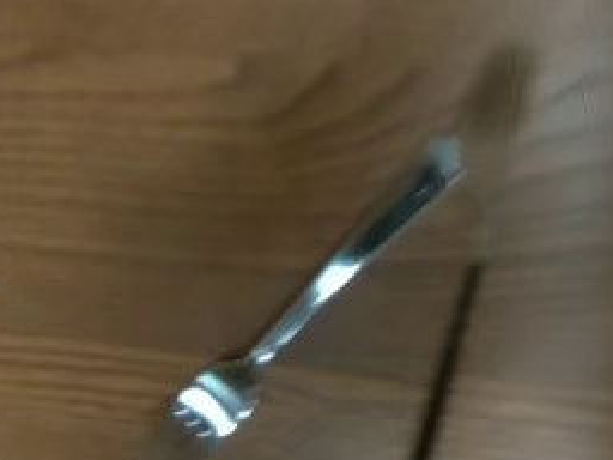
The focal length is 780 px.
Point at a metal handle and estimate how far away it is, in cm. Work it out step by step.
Location: (434, 176)
Edges: (248, 358), (458, 148)
Apparent size = √((458 − 248)² + (358 − 148)²) = 297 px
Real size ≈ 12.1 cm
Depth = focal length × real size / apparent size = 780 × 12.1 / 297 = 31.8 cm
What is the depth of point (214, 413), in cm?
33.0
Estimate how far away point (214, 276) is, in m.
0.319
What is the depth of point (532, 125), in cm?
28.9
